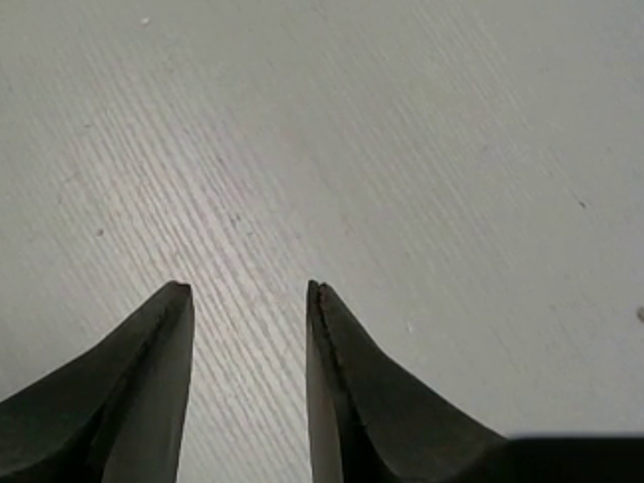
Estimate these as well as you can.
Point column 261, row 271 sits 31.1 cm from the camera.
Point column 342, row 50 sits 33.9 cm from the camera.
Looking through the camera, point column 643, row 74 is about 38.3 cm away.
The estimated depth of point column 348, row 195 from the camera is 32.7 cm.
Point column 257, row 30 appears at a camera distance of 32.9 cm.
